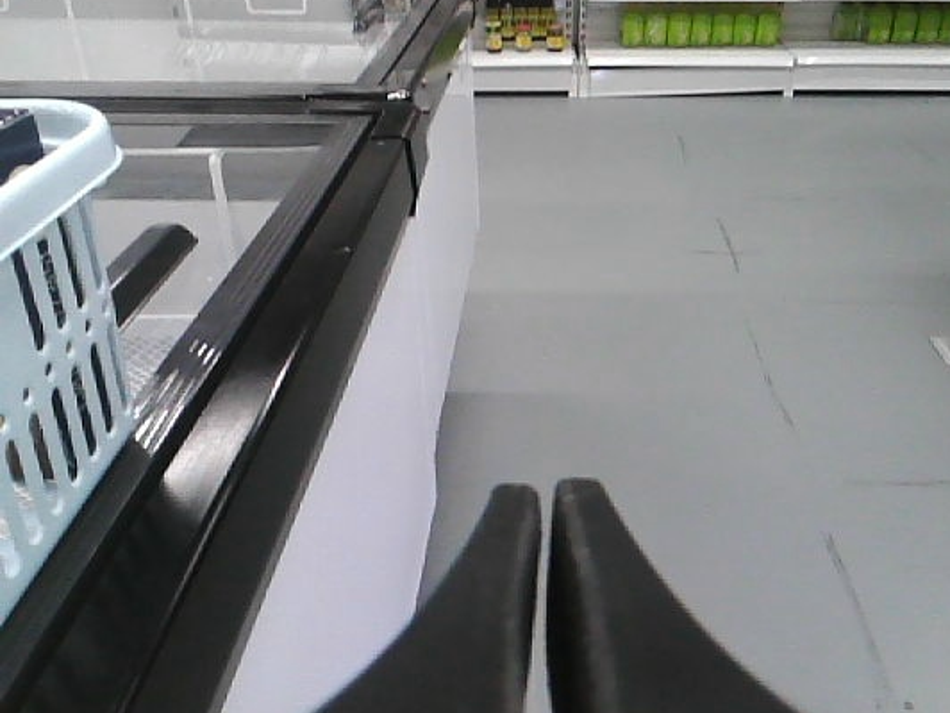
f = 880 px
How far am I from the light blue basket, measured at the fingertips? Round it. About 30 cm.
